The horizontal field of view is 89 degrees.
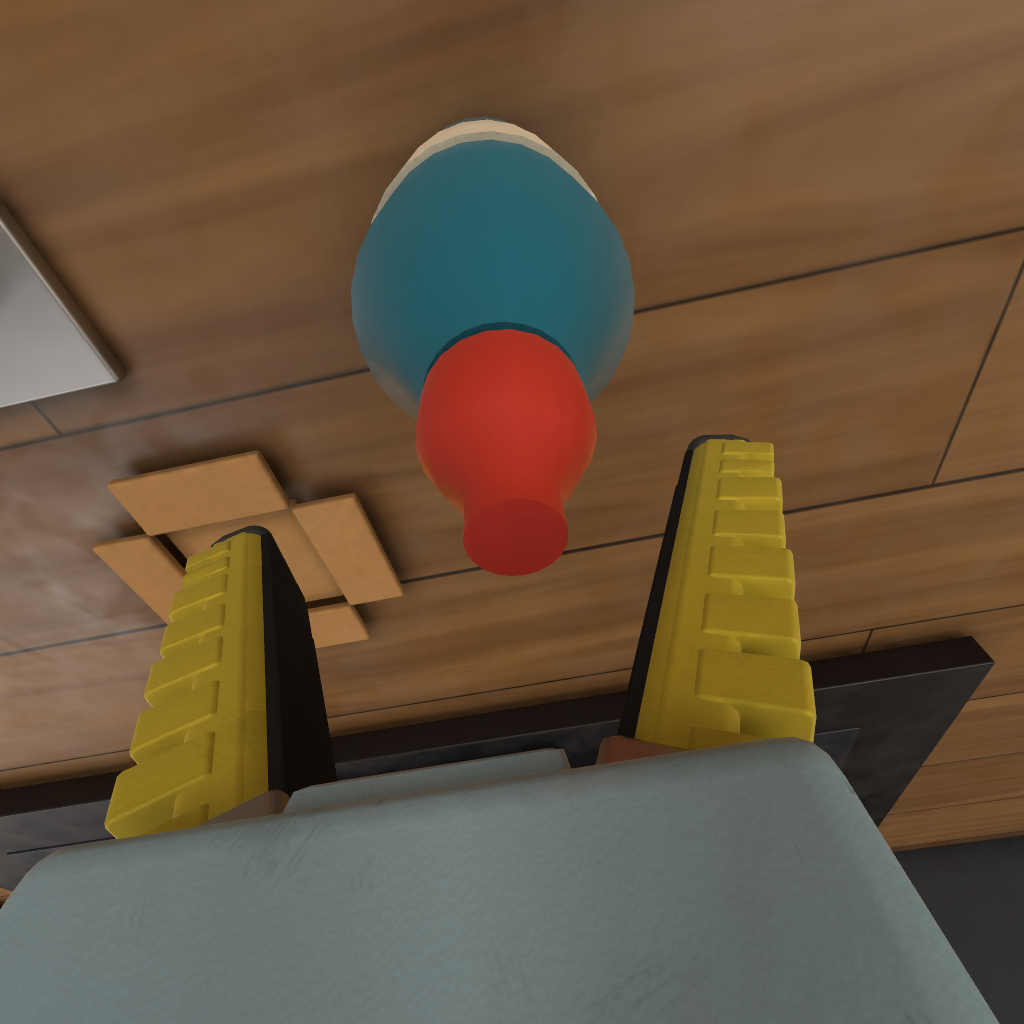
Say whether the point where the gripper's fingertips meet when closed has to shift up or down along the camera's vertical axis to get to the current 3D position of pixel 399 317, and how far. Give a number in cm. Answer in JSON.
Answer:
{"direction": "up", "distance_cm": 3.8}

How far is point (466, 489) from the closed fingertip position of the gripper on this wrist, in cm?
7.7

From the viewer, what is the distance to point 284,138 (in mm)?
183

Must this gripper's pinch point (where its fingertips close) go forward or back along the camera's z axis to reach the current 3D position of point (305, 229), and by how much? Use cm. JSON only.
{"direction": "forward", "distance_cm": 6.1}

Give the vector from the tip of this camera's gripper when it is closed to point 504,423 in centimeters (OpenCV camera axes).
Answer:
(0.7, -1.5, -7.7)

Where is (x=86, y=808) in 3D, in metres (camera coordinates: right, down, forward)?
(-0.360, 0.251, 0.441)

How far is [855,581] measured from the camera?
0.356 meters

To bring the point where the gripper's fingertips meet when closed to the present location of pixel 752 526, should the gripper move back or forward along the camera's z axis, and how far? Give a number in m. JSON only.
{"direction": "back", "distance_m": 0.049}

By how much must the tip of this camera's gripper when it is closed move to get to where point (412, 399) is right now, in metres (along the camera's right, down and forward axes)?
(-0.011, -0.026, -0.041)

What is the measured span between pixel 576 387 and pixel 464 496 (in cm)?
2.2

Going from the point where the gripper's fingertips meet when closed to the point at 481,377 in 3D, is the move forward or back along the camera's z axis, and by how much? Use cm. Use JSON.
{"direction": "back", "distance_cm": 7.4}

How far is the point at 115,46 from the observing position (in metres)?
0.165

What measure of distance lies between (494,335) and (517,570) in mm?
33

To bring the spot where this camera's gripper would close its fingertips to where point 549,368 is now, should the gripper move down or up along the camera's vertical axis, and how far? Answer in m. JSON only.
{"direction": "up", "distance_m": 0.023}

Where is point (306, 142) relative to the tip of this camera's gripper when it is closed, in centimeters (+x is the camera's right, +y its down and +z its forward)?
(-6.5, -13.5, 4.4)

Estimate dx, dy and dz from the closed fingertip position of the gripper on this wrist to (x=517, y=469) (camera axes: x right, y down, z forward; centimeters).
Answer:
(0.9, -0.9, -8.0)

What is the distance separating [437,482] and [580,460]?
0.064 ft

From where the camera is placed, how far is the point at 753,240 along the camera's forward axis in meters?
0.213

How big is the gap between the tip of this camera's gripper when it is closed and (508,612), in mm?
225

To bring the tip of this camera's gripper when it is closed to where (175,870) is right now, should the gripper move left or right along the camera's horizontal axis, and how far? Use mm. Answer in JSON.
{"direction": "left", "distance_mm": 23}
